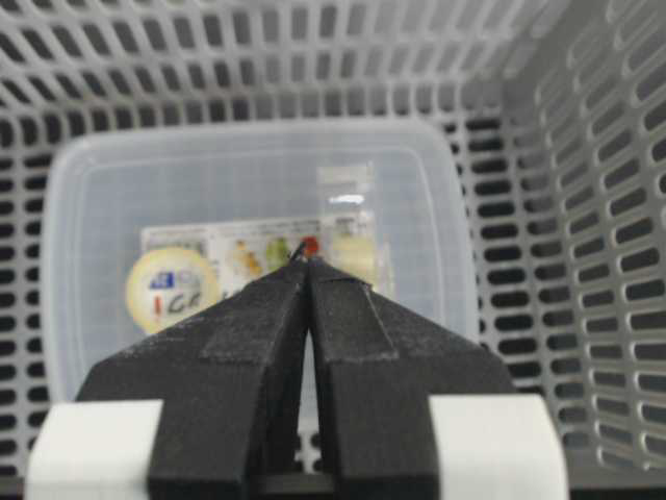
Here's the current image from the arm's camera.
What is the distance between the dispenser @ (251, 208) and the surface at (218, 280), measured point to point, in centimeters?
~4.0 cm
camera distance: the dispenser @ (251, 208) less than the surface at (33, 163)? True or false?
true
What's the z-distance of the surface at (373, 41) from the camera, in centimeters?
~38.1 cm
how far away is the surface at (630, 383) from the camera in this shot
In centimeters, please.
~34.3 cm
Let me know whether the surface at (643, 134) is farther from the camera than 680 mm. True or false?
false
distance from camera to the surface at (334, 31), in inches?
~14.6 in
